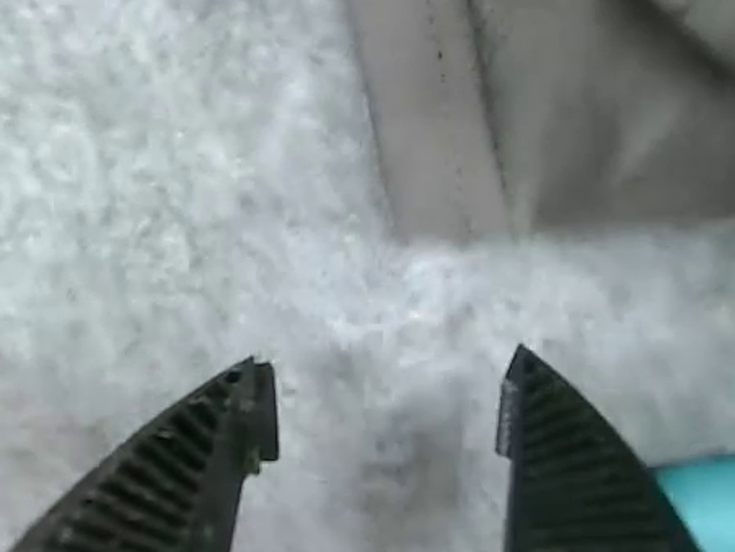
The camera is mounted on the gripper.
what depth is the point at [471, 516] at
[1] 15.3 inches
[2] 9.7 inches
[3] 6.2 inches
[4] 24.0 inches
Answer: [3] 6.2 inches
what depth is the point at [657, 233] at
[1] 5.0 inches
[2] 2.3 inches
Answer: [1] 5.0 inches
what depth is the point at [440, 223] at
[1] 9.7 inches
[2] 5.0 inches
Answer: [2] 5.0 inches
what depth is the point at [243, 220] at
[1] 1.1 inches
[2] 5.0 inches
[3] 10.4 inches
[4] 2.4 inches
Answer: [2] 5.0 inches
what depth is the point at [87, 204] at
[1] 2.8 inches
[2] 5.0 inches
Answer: [2] 5.0 inches
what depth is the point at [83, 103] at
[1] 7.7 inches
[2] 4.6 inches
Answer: [2] 4.6 inches
